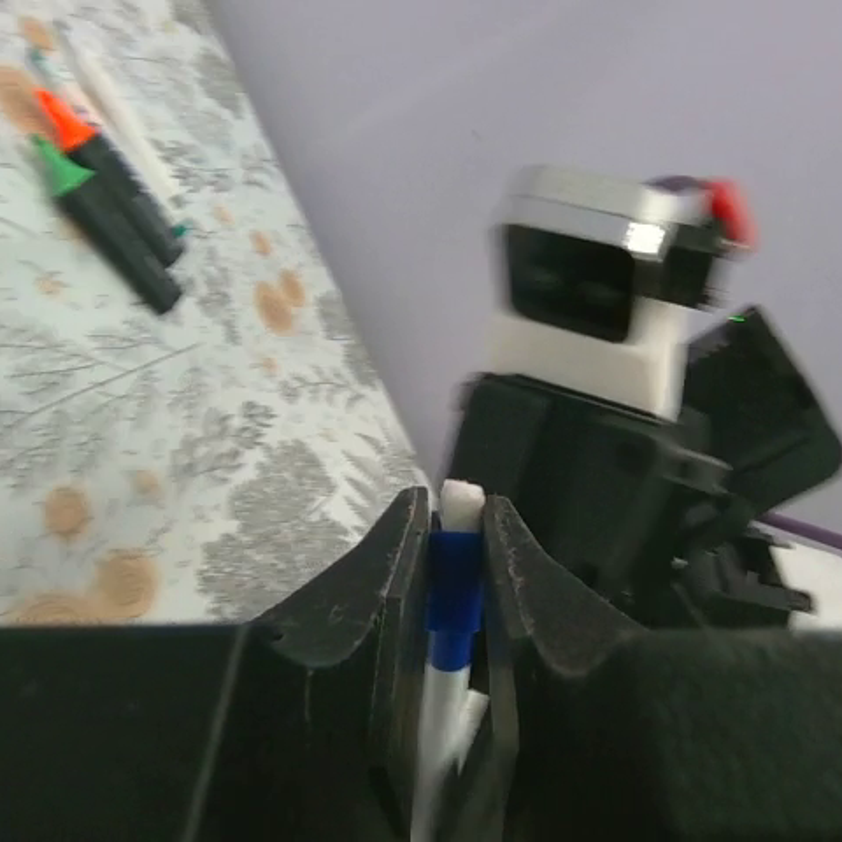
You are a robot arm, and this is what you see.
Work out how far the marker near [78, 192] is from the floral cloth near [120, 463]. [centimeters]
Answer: 13.3
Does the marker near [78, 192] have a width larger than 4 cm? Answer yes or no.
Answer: No
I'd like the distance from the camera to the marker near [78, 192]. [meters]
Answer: 0.326
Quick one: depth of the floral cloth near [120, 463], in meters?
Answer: 0.309
